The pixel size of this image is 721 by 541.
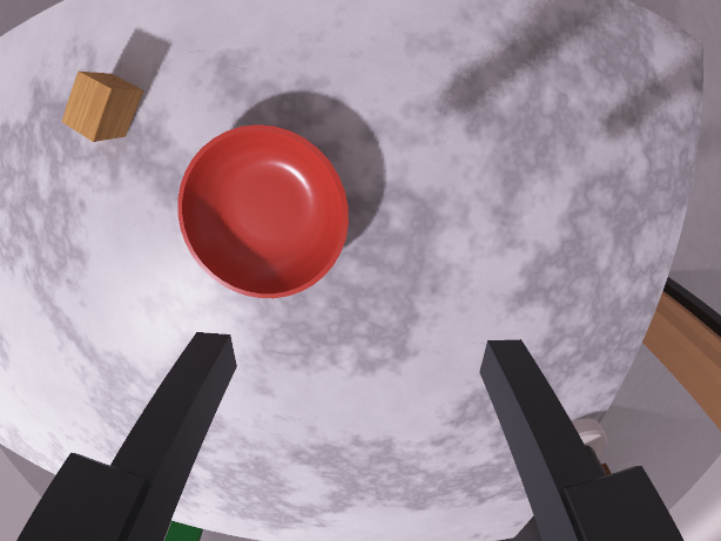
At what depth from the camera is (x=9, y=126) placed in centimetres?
16.5

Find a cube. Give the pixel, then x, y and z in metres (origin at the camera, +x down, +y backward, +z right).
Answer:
(101, 106), at (-0.090, -0.140, -0.142)

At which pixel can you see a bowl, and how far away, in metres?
[263,211], 0.195 metres

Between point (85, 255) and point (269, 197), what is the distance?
0.165 m

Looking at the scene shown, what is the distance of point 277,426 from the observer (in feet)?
0.899

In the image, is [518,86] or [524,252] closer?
[518,86]

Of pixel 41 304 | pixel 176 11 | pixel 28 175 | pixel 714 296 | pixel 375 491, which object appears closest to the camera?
pixel 176 11

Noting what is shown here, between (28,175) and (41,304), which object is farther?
(41,304)

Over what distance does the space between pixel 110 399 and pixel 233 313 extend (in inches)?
7.92

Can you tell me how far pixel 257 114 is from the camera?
0.577 ft

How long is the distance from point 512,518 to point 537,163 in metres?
0.447

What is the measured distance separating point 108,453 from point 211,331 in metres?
0.301

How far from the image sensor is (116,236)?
0.675 feet

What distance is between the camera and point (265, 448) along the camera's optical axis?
0.947ft

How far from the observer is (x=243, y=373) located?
0.820 ft

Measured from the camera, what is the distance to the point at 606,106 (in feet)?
0.541

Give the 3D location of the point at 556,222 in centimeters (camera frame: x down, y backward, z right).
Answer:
(-3.1, -19.8, 12.5)

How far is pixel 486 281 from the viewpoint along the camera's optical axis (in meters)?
0.215

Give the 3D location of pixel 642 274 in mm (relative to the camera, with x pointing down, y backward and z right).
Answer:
(3, -211, 221)
